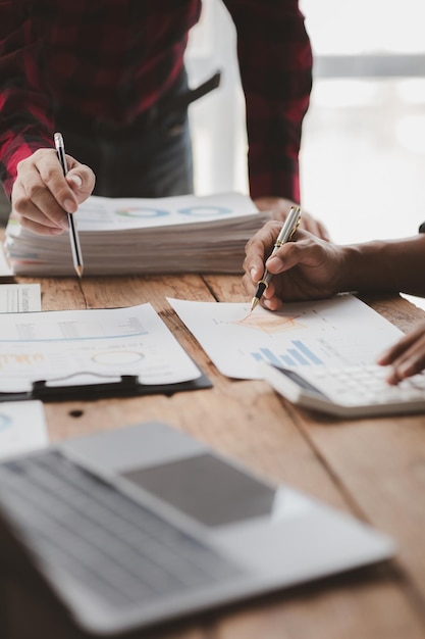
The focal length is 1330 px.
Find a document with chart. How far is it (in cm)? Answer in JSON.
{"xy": [286, 334], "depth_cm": 155.5}
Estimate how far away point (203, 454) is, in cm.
121.6
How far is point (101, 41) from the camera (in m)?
2.069
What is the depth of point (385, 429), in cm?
132.1
